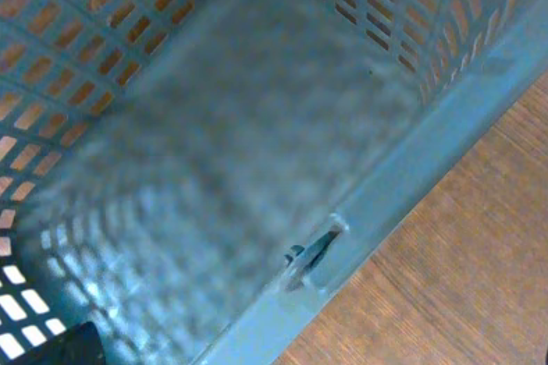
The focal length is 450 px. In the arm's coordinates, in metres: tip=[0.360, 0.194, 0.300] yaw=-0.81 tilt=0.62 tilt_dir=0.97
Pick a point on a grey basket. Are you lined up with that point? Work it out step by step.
Grey basket: pixel (36, 17)
Where the gripper would land if lowered straight down: (382, 276)
Offset right in the picture ≈ -0.214 m
Offset up in the picture ≈ 0.169 m
Picture right, in the arm's axes = (cos(yaw), sin(yaw)) = (cos(-0.81), sin(-0.81)) = (0.689, -0.724)
Picture up, in the arm's axes = (-sin(yaw), cos(yaw)) = (0.724, 0.689)
Move = offset right × picture right + offset up × picture up = -0.214 × (0.689, -0.724) + 0.169 × (0.724, 0.689) = (-0.025, 0.271) m
New position = tip + move = (0.360, 0.194) + (-0.025, 0.271) = (0.335, 0.465) m
Length of the move = √((-0.025)² + 0.271²) = 0.272 m
Lined up (within 0.02 m)? 0.272 ≥ 0.02, so no
